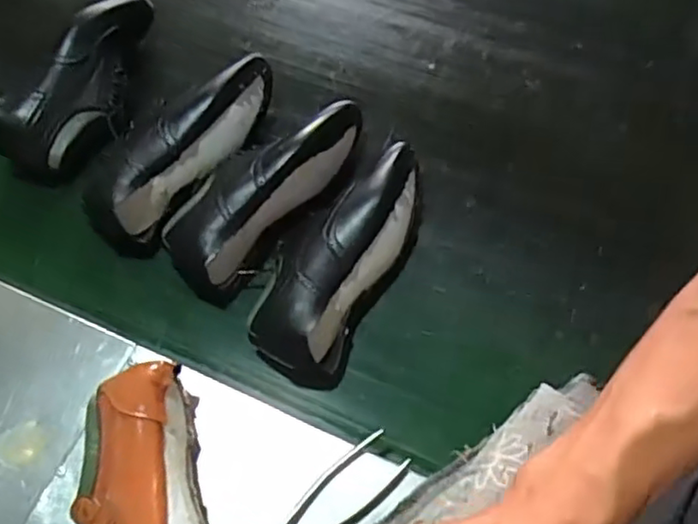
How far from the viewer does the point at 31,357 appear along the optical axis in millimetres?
627

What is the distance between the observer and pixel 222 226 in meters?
0.647

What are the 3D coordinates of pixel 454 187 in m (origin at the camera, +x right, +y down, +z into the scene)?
(0.118, -0.084, 0.739)

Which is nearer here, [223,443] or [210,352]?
[210,352]

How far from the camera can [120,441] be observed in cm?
50.9

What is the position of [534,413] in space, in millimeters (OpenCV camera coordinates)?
(153, 124, 542)

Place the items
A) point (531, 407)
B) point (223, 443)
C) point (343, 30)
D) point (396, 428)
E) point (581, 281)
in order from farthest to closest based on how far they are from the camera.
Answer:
point (223, 443)
point (343, 30)
point (581, 281)
point (396, 428)
point (531, 407)

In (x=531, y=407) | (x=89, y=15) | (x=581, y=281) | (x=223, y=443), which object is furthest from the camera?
(x=223, y=443)

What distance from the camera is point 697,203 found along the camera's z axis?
0.722 metres

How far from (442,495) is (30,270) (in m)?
0.514

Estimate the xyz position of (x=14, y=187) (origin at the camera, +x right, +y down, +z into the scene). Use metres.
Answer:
(-0.420, -0.094, 0.824)

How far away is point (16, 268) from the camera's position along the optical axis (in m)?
0.749

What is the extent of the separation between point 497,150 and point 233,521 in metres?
0.758

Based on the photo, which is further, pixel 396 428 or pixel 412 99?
pixel 412 99

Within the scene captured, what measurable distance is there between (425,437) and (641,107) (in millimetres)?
494

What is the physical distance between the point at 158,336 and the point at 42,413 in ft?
0.417

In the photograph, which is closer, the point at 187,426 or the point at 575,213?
the point at 187,426

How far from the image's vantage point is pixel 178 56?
0.857 meters

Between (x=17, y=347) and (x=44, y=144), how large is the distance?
25.2cm

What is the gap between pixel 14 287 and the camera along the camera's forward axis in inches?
26.27

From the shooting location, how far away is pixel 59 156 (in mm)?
739

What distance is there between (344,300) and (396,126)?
24.3cm

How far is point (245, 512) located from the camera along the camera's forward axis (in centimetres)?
111.4
